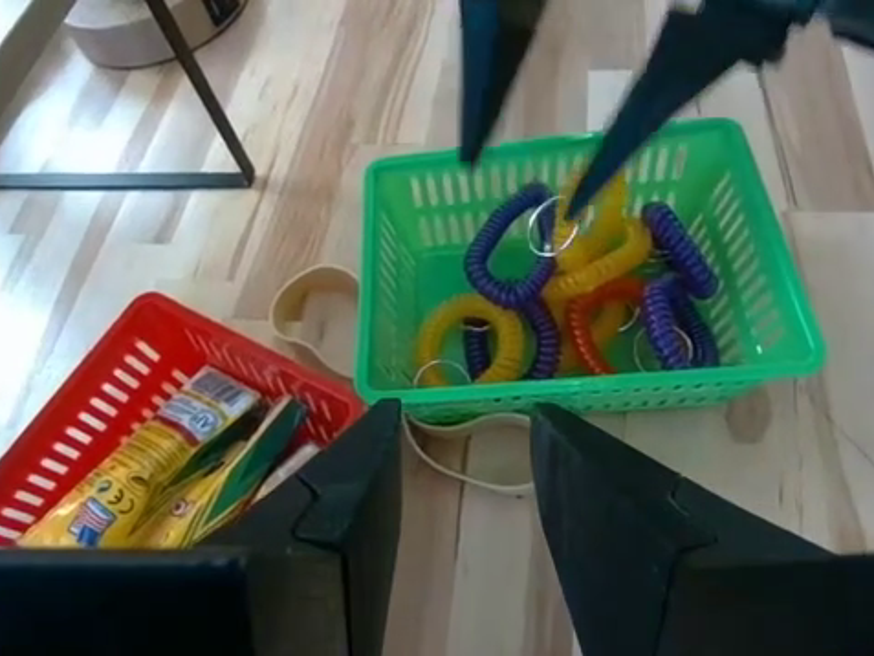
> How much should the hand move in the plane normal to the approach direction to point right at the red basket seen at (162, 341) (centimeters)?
Left by 11.8 centimetres, down by 3.3 centimetres
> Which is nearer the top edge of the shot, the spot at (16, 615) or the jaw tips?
The jaw tips
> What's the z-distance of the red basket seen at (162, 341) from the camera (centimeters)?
Around 24.9 centimetres
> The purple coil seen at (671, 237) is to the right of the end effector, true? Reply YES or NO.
YES
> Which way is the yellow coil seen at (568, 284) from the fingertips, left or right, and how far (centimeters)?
Right by 5.2 centimetres
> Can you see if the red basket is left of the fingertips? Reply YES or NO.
YES
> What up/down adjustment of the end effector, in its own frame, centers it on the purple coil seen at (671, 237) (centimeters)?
Up by 1.1 centimetres
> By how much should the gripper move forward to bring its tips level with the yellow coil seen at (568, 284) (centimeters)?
Around 14.1 centimetres
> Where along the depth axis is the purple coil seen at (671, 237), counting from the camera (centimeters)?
Around 23.8 centimetres
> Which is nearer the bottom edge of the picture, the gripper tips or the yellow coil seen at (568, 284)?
The gripper tips
